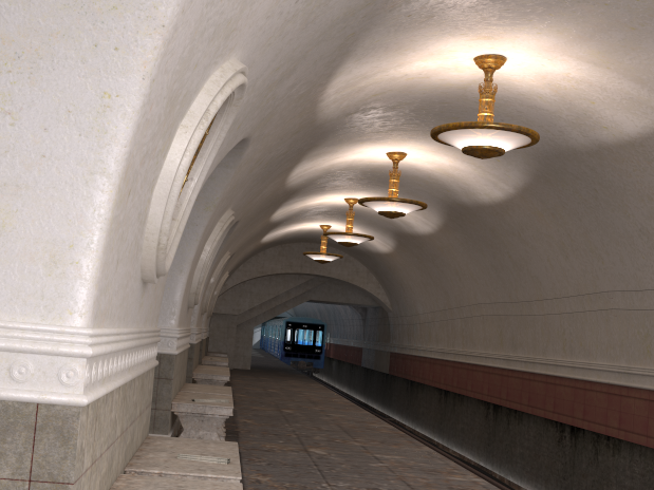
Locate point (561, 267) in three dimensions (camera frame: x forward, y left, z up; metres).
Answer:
(13.72, -3.39, -0.33)

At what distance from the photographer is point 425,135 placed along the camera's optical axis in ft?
40.8

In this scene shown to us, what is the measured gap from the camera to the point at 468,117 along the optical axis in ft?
36.8

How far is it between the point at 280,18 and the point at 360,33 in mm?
2135

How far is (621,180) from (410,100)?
8.18 ft

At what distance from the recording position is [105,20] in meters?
3.00

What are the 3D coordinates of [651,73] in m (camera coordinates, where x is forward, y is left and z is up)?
(8.25, -2.79, 1.48)

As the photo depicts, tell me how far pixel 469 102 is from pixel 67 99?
797 cm

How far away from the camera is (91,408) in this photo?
3333 millimetres

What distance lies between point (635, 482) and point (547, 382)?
3261mm

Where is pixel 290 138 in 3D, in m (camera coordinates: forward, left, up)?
(9.99, 0.40, 1.13)

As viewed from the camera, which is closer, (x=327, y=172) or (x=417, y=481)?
(x=417, y=481)

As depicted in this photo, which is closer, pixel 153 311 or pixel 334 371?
pixel 153 311

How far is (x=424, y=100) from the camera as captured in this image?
417 inches

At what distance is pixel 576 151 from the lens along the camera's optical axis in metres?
10.8

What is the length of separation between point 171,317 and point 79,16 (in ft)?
20.6

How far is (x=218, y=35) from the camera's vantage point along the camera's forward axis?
3989 mm

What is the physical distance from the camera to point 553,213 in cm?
1290

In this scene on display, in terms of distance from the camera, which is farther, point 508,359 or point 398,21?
point 508,359

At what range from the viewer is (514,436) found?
16545mm

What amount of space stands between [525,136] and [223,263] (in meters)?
8.64

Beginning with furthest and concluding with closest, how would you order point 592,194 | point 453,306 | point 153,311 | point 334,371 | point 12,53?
point 334,371 > point 453,306 > point 592,194 > point 153,311 > point 12,53

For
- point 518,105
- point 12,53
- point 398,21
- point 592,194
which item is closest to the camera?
point 12,53
